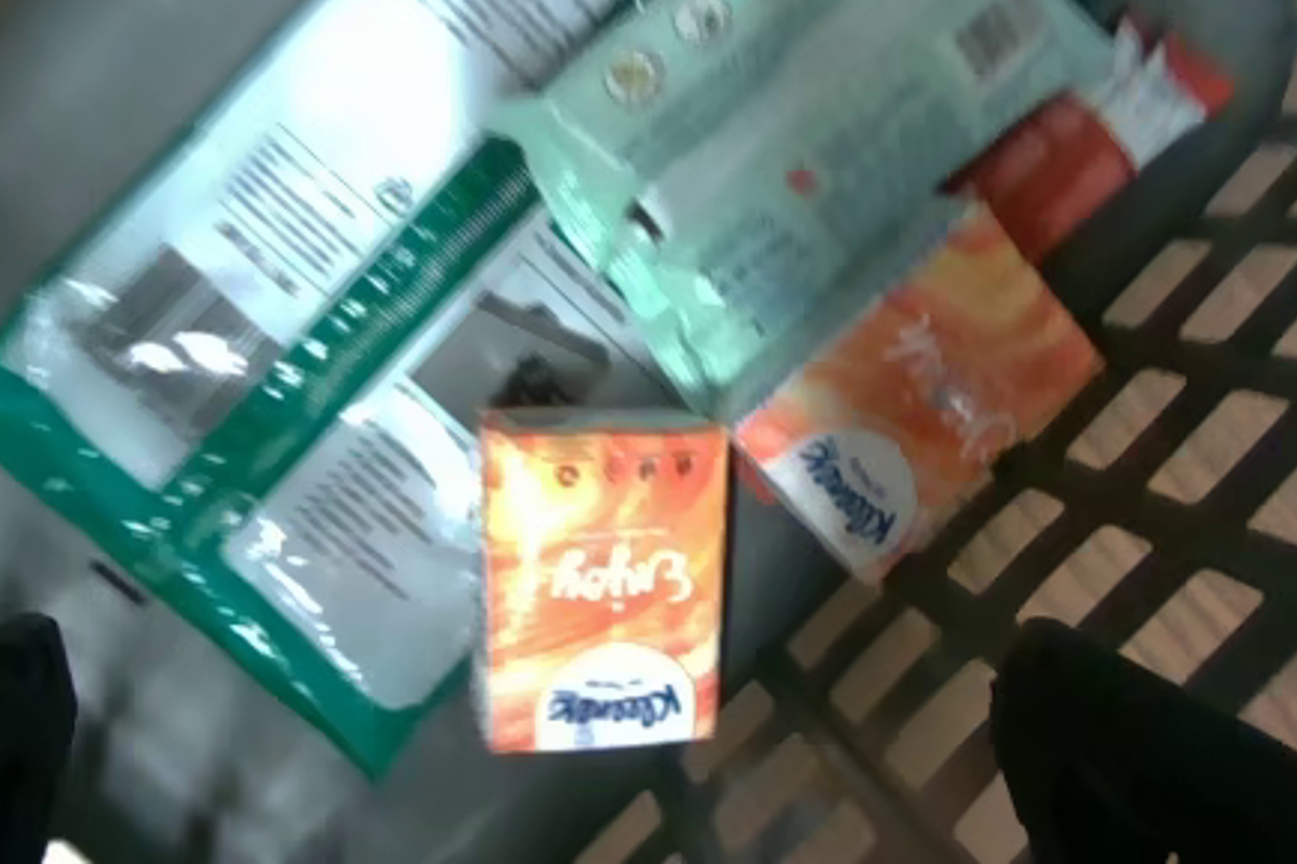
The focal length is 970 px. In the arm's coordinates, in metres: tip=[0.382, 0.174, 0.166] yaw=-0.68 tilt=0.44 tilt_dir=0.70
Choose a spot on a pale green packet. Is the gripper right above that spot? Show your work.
Pale green packet: at (760, 118)
Going straight down, the gripper lands at: (469, 470)
Gap right in the picture ≈ 0.062 m
Gap up in the picture ≈ 0.077 m
Picture right, in the arm's axes = (cos(yaw), sin(yaw)) = (cos(-0.68), sin(-0.68)) = (0.778, -0.629)
Picture up, in the arm's axes = (-sin(yaw), cos(yaw)) = (0.629, 0.778)
Move = gap right × picture right + gap up × picture up = 0.062 × (0.778, -0.629) + 0.077 × (0.629, 0.778) = (0.097, 0.021) m
Goal = tip + move = (0.382, 0.174) + (0.097, 0.021) = (0.479, 0.195) m
Distance to move = √(0.097² + 0.021²) = 0.099 m
Lined up (within 0.02 m)? 0.099 ≥ 0.02, so no
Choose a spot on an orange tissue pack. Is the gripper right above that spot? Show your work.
Orange tissue pack: at (608, 479)
Going straight down, the gripper lands at: (469, 470)
Gap right in the picture ≈ 0.029 m
Gap up in the picture ≈ -0.001 m
Picture right, in the arm's axes = (cos(yaw), sin(yaw)) = (cos(-0.68), sin(-0.68)) = (0.778, -0.629)
Picture up, in the arm's axes = (-sin(yaw), cos(yaw)) = (0.629, 0.778)
Move = gap right × picture right + gap up × picture up = 0.029 × (0.778, -0.629) + (-0.001) × (0.629, 0.778) = (0.022, -0.019) m
Goal = tip + move = (0.382, 0.174) + (0.022, -0.019) = (0.404, 0.155) m
Distance to move = √(0.022² + (-0.019)²) = 0.029 m
Lined up (within 0.02 m)? 0.029 ≥ 0.02, so no
